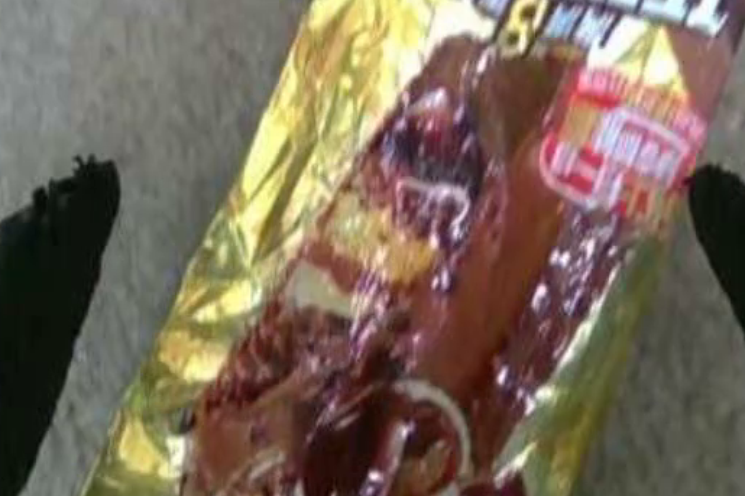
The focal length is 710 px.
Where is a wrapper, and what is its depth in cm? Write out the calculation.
Position in the image: (360, 417)
Edge pixels: (240, 173), (625, 351)
Span in the image = √((625 - 240)² + (351 - 173)²) = 424 px
True span ≈ 7.3 cm
Distance = focal length × true span / span in the image = 710 × 7.3 / 424 = 12.2 cm
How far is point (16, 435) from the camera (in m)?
0.09
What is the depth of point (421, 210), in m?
0.13
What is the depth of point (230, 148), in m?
0.14
